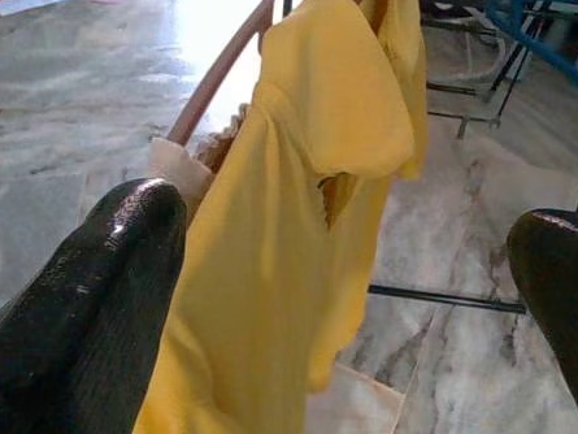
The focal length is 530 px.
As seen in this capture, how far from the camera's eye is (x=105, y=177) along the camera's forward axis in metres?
1.237

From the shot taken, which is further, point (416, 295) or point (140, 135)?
point (140, 135)

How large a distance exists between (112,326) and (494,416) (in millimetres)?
956

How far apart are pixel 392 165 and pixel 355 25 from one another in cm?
6.7

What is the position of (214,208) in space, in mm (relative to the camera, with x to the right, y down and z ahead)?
(-28, -4, 206)

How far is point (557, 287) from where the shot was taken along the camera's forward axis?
87 millimetres

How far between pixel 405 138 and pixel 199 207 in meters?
0.103

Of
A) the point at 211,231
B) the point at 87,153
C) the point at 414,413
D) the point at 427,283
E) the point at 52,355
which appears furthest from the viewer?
the point at 87,153

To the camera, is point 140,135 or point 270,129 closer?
point 270,129

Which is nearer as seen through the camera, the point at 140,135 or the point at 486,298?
the point at 486,298

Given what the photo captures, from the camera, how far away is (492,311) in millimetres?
1034

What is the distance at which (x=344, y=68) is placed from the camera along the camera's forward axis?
0.763ft

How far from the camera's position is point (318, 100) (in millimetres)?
235

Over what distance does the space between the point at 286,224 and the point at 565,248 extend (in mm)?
169

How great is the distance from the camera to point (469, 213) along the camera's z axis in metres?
1.221

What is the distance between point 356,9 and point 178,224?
17.1 cm

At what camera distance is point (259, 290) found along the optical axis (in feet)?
0.767

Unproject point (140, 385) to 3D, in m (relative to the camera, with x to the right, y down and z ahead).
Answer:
(-0.022, 0.025, 0.082)

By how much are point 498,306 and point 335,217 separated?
32.53 inches

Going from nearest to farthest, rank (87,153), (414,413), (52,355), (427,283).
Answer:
(52,355), (414,413), (427,283), (87,153)

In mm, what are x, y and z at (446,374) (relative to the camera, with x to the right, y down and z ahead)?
(277, 277, 938)

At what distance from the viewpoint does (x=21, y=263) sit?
3.468 feet

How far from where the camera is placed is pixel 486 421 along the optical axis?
2.905 ft
